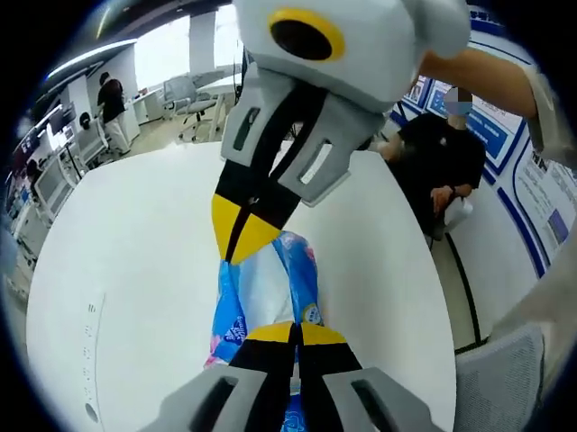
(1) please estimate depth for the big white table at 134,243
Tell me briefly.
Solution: The distance from the camera to the big white table at 134,243 is 24.2 cm.
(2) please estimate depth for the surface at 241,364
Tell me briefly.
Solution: The distance from the camera to the surface at 241,364 is 6.0 cm.
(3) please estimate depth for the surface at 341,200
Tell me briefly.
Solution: The distance from the camera to the surface at 341,200 is 33.7 cm.
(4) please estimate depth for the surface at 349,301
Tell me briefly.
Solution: The distance from the camera to the surface at 349,301 is 22.7 cm.
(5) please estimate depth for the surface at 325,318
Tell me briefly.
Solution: The distance from the camera to the surface at 325,318 is 21.3 cm.
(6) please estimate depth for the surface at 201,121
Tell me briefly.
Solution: The distance from the camera to the surface at 201,121 is 211.4 cm.
